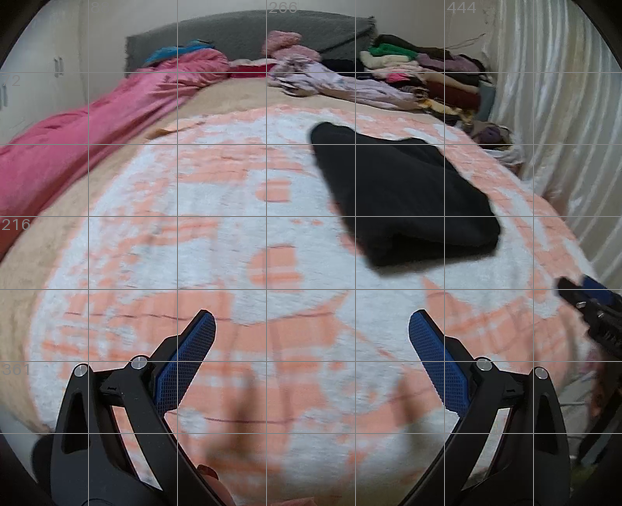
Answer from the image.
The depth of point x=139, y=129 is 51.5 cm.
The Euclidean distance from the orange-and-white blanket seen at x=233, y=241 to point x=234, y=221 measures 3.1 cm.
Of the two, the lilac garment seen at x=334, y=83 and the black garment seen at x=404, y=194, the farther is the lilac garment.
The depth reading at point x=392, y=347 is 16.0 cm.
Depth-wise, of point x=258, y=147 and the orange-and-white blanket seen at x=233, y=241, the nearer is the orange-and-white blanket seen at x=233, y=241.
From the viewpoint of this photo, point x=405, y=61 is 121.6 cm away.
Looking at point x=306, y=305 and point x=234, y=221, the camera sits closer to point x=306, y=305.
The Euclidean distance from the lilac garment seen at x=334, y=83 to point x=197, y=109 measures 52.3 cm.
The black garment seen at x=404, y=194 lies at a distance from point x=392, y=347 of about 13.3 cm.
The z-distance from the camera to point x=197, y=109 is 63.7 cm.
